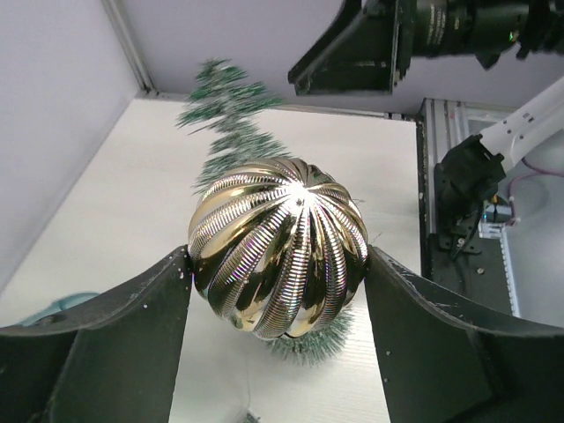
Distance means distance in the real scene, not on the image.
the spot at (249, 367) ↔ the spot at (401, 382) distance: 44.5 centimetres
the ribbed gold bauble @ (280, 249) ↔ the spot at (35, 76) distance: 73.0 centimetres
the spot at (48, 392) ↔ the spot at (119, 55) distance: 95.8 centimetres
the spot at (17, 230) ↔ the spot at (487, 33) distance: 77.5 centimetres
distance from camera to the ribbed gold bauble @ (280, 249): 12.4 centimetres
